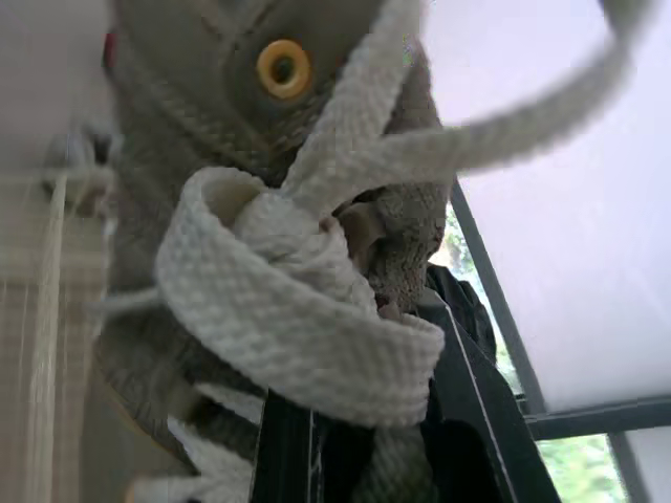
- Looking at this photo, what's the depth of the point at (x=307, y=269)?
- 60 millimetres
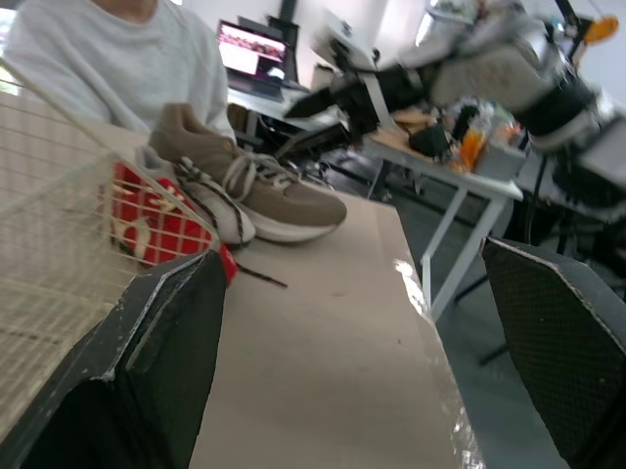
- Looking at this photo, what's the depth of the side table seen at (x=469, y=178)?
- 1280 millimetres
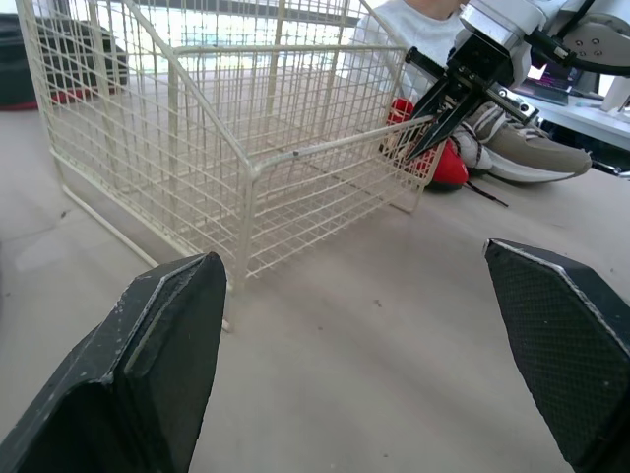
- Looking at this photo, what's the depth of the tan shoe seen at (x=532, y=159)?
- 479 millimetres
